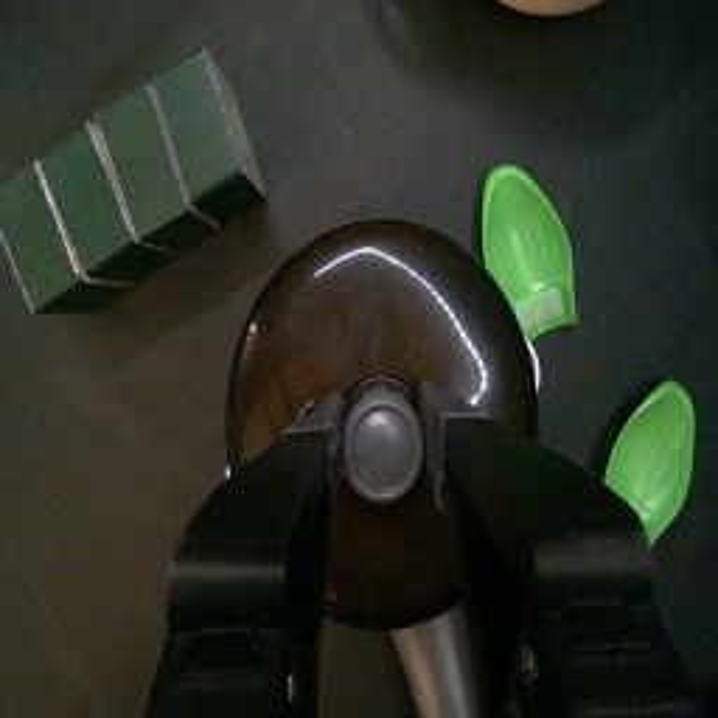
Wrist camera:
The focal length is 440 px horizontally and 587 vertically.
* **true distance pixel (579,46) to pixel (674,214):** 70 mm
* **pixel (256,63) z-depth:** 193 mm
* **distance camera to pixel (332,122):** 193 mm
* **range to pixel (531,234):** 191 mm
* **pixel (680,290) distance from viewpoint:** 194 mm
* **pixel (579,46) range from camera:** 190 mm
* **sensor-to-pixel (674,214) distance:** 193 mm
